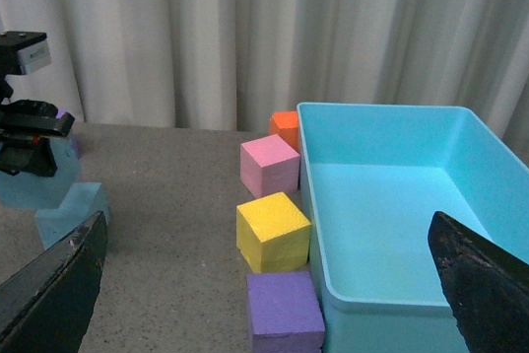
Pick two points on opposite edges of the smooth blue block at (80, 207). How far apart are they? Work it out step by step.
Real span: about 8.0 cm
Edge pixels: (37, 226), (105, 197)
Span in the image = sqrt((105 - 37)^2 + (226 - 197)^2) = 74 px
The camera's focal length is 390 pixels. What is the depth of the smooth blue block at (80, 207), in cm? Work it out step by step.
Depth = focal length * real span / span in the image = 390 * 8.0 / 74 = 42.2 cm
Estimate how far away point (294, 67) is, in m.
0.65
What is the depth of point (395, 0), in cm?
57.6
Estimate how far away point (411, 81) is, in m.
0.70
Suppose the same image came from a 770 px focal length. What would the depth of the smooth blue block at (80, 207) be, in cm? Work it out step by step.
Depth = focal length * real span / span in the image = 770 * 8.0 / 74 = 83.2 cm
